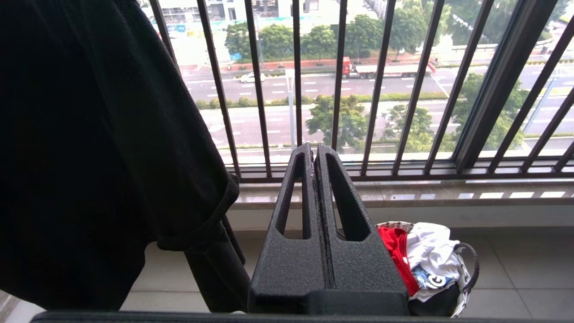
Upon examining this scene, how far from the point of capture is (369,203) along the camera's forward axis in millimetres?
1260

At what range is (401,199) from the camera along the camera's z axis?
4.180 feet

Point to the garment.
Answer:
(396, 250)

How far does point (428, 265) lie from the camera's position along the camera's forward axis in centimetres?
84.3

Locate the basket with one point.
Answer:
(467,274)
